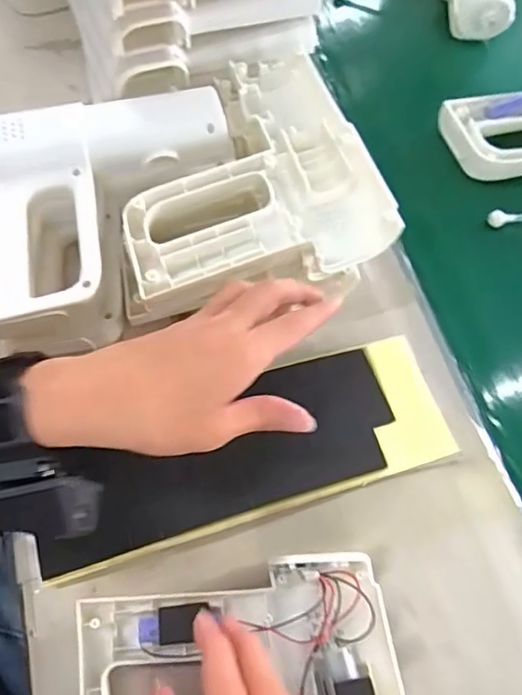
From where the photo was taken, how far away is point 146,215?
0.374 metres

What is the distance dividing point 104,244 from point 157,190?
9.7 centimetres

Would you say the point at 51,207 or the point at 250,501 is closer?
the point at 250,501

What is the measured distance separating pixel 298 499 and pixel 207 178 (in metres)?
0.234

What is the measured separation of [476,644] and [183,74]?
18.42 inches

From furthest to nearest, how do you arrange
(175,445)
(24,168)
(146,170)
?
(146,170) → (24,168) → (175,445)

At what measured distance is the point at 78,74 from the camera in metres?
0.527

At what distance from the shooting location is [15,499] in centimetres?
26.5

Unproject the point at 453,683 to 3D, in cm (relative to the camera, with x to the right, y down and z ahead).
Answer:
(11.7, 20.6, 33.1)

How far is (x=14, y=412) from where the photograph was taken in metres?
0.258

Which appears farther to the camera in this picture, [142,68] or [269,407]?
[142,68]

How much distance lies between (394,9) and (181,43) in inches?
14.03

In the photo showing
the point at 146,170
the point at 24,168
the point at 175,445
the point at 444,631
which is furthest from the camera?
the point at 146,170

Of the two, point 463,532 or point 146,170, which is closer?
point 463,532

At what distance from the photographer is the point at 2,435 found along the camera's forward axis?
0.259 m

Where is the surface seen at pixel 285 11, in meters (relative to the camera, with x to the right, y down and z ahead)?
(0.019, -0.274, 0.448)

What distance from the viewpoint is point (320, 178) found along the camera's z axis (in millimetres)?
414

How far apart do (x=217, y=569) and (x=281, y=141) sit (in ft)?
1.044

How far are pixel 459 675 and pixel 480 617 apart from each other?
0.037 meters

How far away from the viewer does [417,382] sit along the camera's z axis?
1.378 ft

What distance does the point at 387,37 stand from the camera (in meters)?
0.692

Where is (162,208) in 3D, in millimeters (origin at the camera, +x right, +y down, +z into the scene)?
(-71, -99, 384)

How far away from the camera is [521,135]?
549 millimetres
